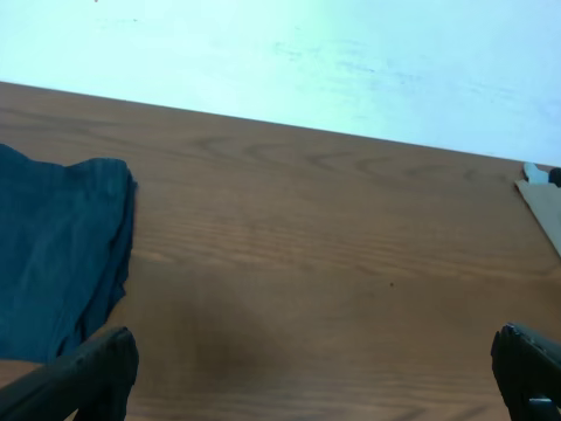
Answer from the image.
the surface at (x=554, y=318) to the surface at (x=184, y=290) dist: 52.7 cm
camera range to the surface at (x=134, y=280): 46.0 cm
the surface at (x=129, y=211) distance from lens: 49.3 cm
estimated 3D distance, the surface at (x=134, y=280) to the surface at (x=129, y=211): 8.9 cm
